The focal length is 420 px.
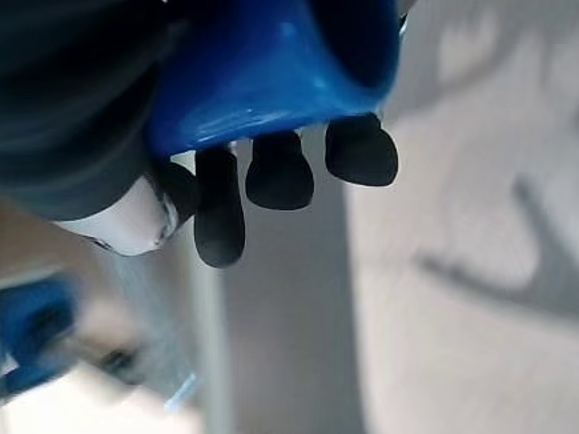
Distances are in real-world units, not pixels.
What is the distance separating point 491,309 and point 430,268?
7.5cm

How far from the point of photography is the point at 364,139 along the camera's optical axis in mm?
128

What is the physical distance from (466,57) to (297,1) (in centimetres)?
48.7

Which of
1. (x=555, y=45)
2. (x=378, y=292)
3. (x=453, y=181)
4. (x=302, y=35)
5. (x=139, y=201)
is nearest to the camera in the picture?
(x=302, y=35)

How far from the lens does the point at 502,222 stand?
0.491 m

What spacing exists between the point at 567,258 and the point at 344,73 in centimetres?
47.6

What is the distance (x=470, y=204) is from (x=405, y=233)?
8.1 centimetres

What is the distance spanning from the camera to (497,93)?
47.8 centimetres

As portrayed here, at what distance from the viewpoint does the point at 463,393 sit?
21.10 inches

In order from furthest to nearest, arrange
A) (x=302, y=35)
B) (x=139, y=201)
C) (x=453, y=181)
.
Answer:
(x=453, y=181) > (x=139, y=201) > (x=302, y=35)

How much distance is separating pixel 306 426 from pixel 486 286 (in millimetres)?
358

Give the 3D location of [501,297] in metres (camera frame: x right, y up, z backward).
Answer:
(0.228, -0.088, -0.502)

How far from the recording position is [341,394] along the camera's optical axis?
635 mm

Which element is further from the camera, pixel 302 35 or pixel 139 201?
pixel 139 201

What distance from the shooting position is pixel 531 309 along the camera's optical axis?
19.16 inches

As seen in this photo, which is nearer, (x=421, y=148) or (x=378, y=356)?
(x=421, y=148)

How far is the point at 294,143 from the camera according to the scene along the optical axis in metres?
0.135

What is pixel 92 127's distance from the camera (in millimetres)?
63

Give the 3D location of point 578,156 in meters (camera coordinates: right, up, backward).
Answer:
(0.273, 0.058, -0.447)

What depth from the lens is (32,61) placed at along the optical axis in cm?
4.7

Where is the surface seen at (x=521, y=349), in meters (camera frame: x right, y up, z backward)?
(0.246, -0.143, -0.497)
